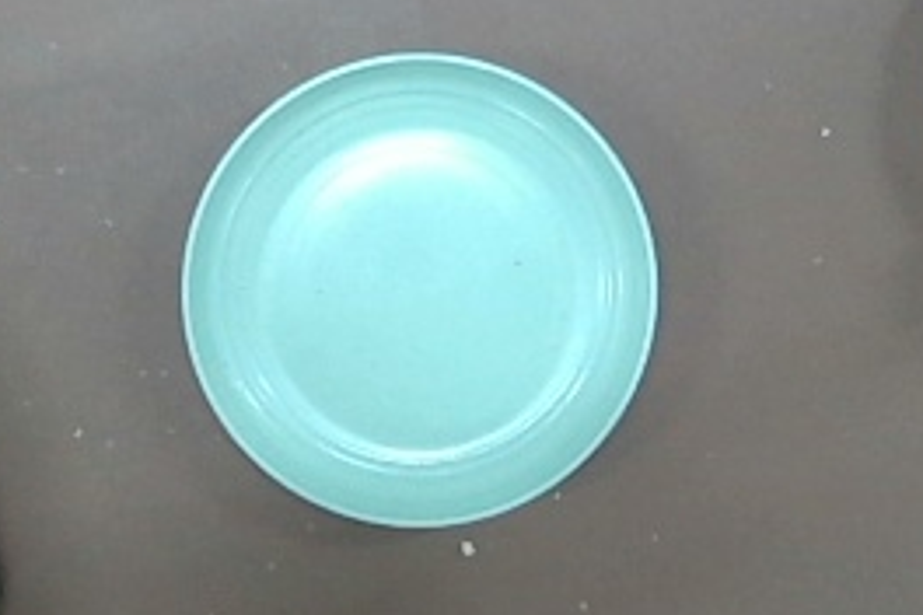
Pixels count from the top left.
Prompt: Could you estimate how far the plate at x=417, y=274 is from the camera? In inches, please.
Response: 23

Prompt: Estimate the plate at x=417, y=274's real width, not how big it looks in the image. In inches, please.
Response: 8

